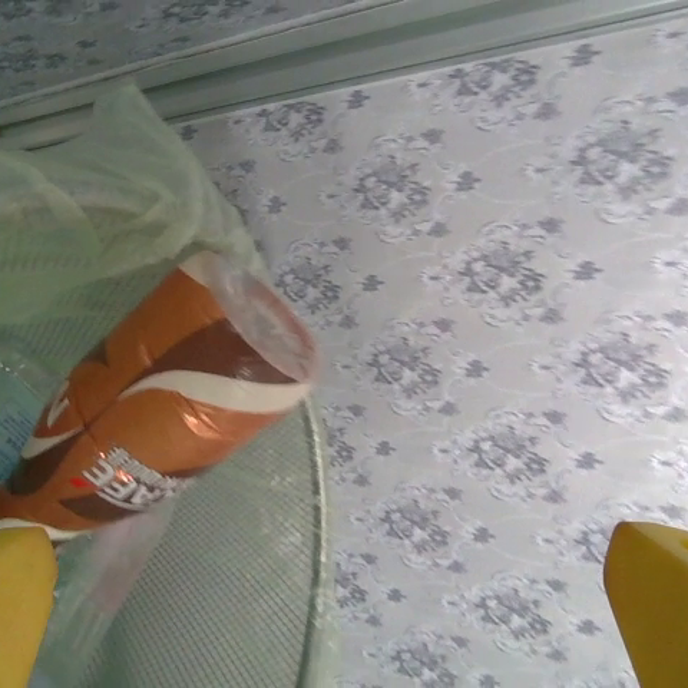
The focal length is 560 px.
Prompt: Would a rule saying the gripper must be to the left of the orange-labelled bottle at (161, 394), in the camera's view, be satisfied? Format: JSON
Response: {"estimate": "no"}

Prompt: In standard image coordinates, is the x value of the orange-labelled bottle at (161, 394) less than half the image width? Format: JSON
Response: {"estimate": "yes"}

